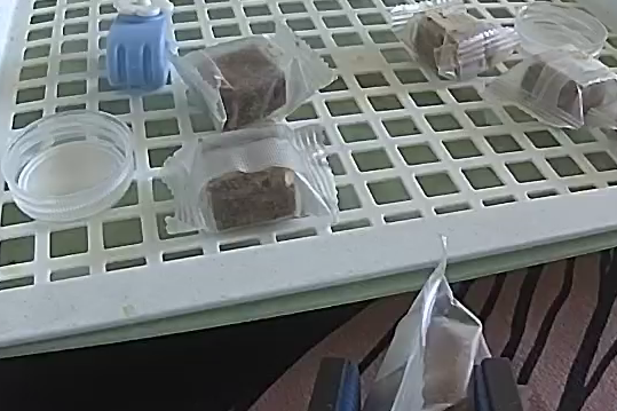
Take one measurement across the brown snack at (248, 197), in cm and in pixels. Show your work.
Physical size ~ 2.4 cm
Edge pixels: (207, 204), (296, 189)
Size in pixels = sqrt((296 - 207)**2 + (204 - 189)**2) = 90 px
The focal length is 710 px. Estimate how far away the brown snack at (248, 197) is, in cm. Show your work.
Depth = focal length * physical size / size in pixels = 710 * 2.4 / 90 = 18.9 cm
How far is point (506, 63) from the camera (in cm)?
27.8
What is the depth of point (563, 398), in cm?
17.6
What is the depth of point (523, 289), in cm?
20.4
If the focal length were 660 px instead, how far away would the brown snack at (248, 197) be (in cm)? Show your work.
Depth = focal length * physical size / size in pixels = 660 * 2.4 / 90 = 17.6 cm
